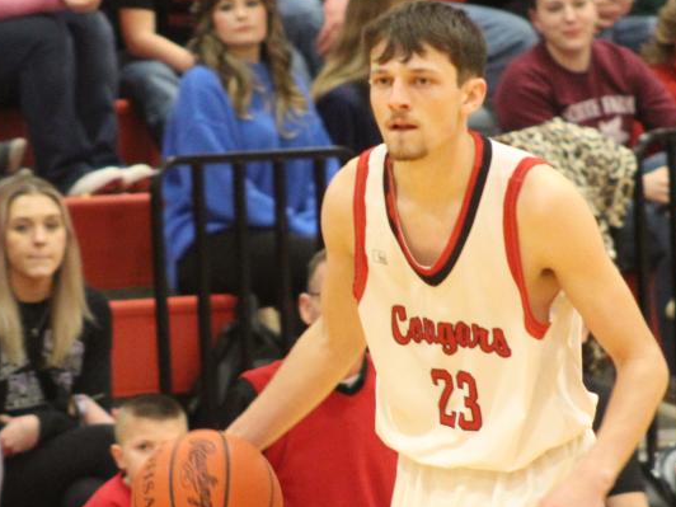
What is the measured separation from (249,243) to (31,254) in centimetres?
166

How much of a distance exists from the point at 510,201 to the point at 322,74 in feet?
21.1

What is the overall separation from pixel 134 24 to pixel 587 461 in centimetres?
791

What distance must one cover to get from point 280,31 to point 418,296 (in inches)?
236

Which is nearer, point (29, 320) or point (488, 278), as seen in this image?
point (488, 278)

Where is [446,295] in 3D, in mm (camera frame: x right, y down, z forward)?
(241, 93, 9525)

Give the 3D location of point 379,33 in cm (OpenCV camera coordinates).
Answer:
(9, -50, 971)

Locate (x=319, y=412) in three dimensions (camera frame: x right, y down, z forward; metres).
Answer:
(-0.06, 0.48, 13.02)

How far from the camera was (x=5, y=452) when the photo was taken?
13.3 metres

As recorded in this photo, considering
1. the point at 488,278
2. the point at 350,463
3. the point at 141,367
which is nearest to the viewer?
the point at 488,278

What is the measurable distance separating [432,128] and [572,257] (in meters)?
0.45

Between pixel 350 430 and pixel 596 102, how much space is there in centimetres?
339

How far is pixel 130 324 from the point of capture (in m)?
15.2

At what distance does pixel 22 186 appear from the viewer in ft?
44.7

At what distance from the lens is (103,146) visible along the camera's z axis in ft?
51.9

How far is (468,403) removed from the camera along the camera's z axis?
9.47 meters

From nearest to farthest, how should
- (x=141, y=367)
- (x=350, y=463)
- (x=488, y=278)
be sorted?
(x=488, y=278) → (x=350, y=463) → (x=141, y=367)

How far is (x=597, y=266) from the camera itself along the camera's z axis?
9235 millimetres

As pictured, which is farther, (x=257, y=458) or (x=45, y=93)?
(x=45, y=93)

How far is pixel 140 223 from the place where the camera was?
51.8 ft

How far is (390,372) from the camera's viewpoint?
967cm

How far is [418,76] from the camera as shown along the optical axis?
31.2 ft
